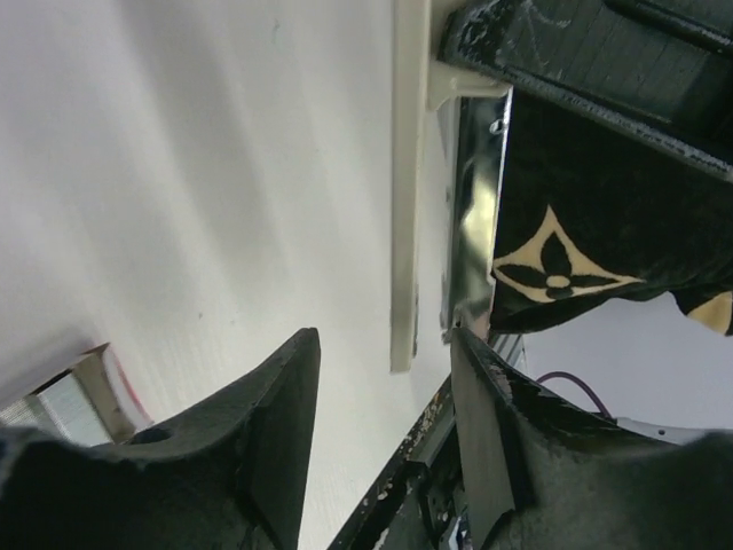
Find the distance between the spot at pixel (5, 197) and the camera. (in m)
0.166 m

Is it the spot at pixel (251, 224) or the spot at pixel (375, 458) that's closer to the camera?
the spot at pixel (251, 224)

The spot at pixel (598, 356) is how far from the spot at pixel (707, 398), in m?
0.153 m

How far do you reckon the spot at pixel (320, 281) is from the spot at pixel (5, 197), in m?
0.175 m

Looking at this photo, what's the depth of the spot at pixel (320, 281), in m?
0.314 m

What depth would a depth sensor at the camera report for the spot at pixel (598, 356), in m?
0.726 m

Which is the closer of the two, the spot at pixel (109, 199) or the spot at pixel (707, 398)?
the spot at pixel (109, 199)

